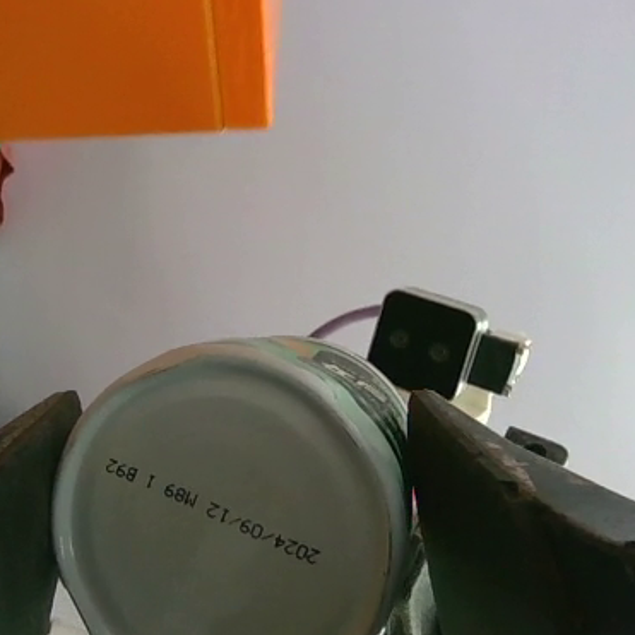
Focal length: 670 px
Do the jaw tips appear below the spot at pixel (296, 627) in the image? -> no
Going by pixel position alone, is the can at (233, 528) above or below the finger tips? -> below
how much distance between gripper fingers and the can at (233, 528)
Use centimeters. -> roughly 4.0 cm
